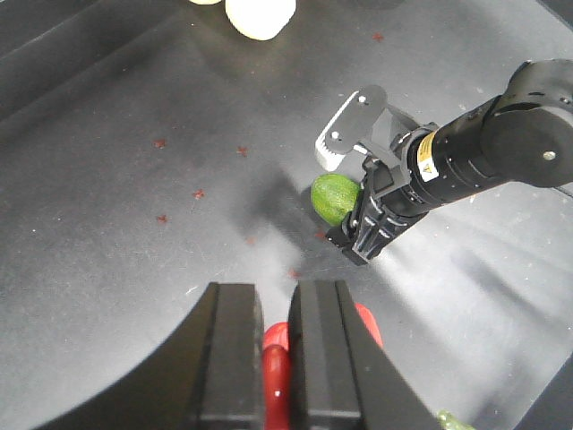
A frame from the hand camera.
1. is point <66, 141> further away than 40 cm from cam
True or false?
true
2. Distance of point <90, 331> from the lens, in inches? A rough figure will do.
Maybe 17 in.
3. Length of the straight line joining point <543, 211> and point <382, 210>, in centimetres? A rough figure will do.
Straight line: 27 cm.
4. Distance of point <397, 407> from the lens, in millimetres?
Approximately 71 mm.
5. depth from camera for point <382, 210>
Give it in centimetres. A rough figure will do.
The camera is 39 cm from point <382, 210>.
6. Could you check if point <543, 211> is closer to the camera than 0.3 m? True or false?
false
